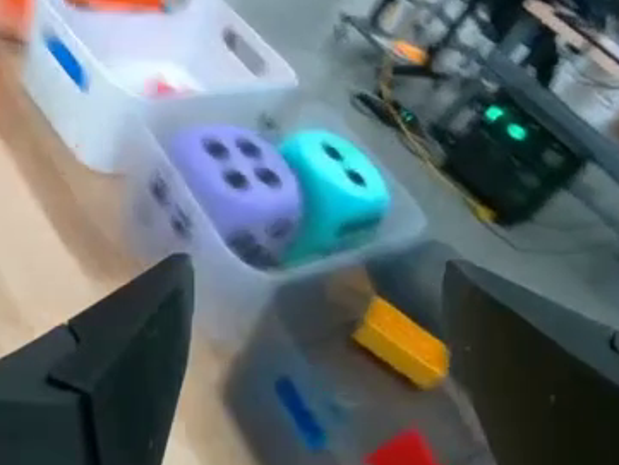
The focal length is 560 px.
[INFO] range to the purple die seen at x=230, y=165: 13.5 in
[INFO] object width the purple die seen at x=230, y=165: 3.7 in
